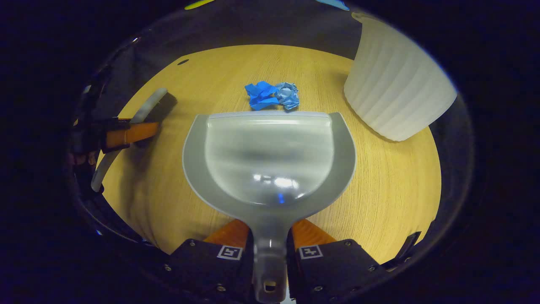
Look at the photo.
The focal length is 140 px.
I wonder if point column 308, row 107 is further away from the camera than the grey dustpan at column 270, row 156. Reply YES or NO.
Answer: YES.
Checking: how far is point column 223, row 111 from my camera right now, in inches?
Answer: 7.4 in.
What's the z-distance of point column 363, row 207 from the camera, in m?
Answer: 0.141 m.
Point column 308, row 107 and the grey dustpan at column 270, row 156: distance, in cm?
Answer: 11.1 cm.
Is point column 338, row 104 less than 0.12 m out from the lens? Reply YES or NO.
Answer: NO.
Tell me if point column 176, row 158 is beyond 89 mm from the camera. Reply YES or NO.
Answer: YES.
